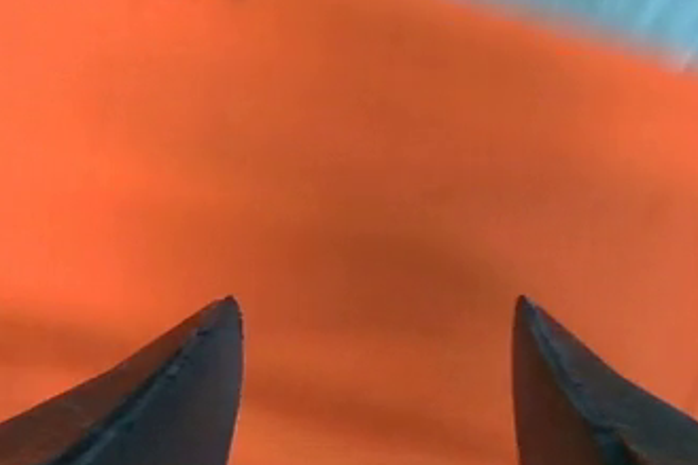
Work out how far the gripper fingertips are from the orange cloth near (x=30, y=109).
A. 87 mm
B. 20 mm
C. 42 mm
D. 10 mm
A.
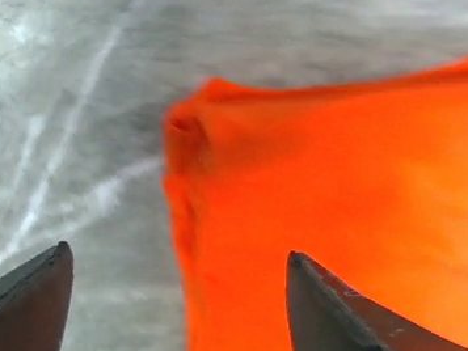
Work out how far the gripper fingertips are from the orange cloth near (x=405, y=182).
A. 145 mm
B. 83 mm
A.
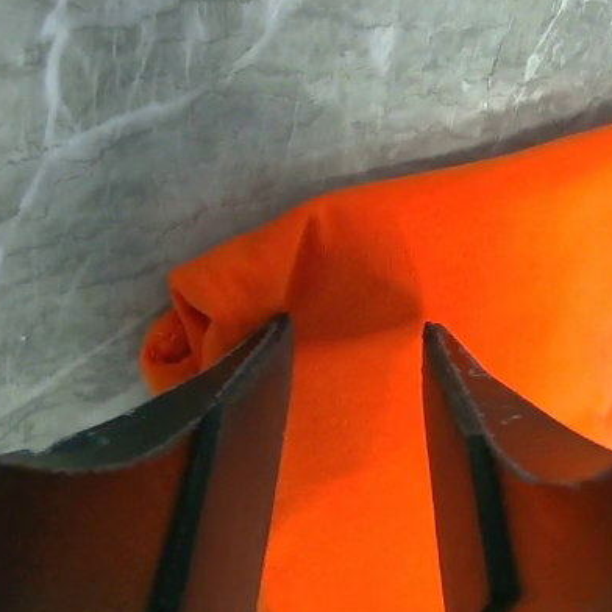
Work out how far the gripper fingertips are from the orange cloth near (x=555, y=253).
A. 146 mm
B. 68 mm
B.
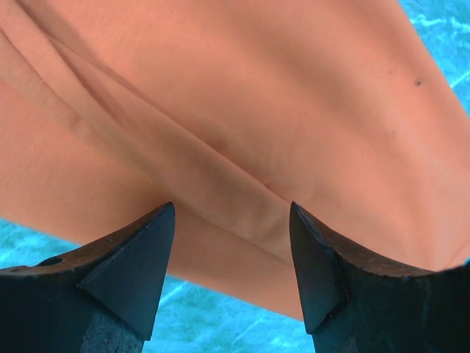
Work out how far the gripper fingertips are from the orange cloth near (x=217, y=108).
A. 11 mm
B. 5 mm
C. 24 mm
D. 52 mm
D.
